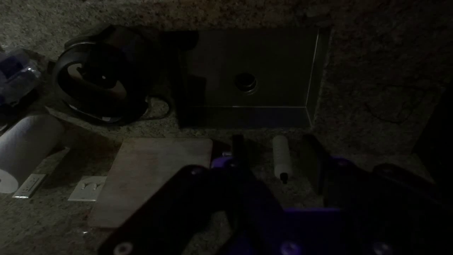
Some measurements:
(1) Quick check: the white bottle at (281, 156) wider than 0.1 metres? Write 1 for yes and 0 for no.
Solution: 0
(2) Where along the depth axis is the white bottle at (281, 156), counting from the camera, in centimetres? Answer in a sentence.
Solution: In this image, the depth of the white bottle at (281, 156) is roughly 94.4 centimetres.
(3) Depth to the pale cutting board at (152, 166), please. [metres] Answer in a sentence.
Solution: The pale cutting board at (152, 166) sits 0.995 metres from the camera.
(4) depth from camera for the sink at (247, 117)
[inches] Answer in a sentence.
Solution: Relative to the camera, the sink at (247, 117) sits at a depth of 42.8 inches.
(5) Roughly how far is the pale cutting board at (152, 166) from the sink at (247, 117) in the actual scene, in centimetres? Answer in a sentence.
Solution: The real-world distance between the pale cutting board at (152, 166) and the sink at (247, 117) is approximately 43.0 centimetres.
